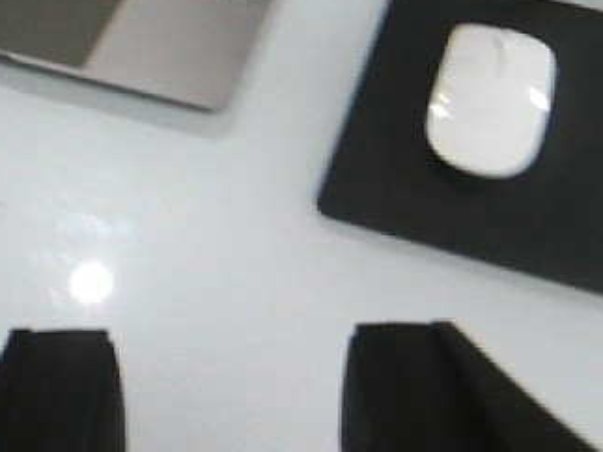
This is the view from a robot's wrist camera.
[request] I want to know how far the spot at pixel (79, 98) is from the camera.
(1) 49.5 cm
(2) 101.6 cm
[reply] (1)
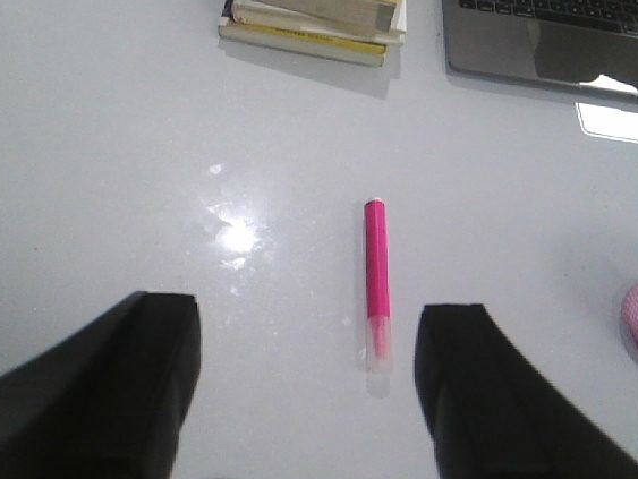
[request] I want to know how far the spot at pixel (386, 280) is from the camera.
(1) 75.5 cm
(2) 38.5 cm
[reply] (2)
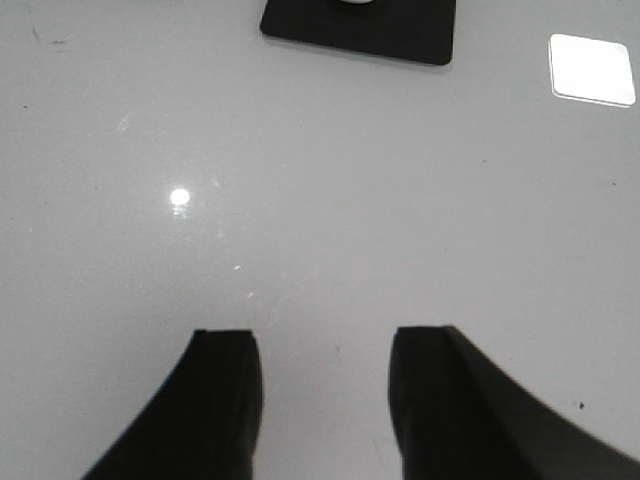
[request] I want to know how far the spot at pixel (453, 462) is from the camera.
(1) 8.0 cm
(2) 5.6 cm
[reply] (1)
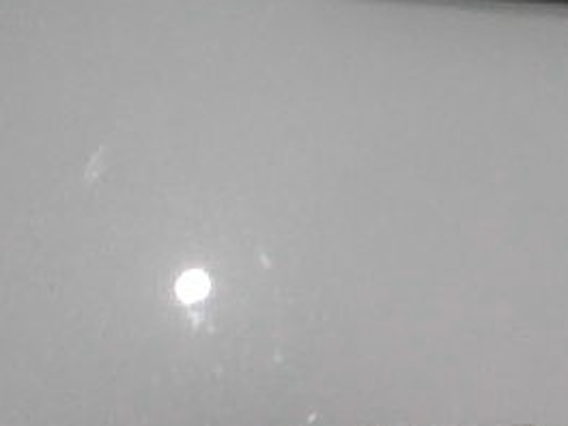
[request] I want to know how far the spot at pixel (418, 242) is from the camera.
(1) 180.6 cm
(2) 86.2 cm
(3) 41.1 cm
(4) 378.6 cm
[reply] (3)
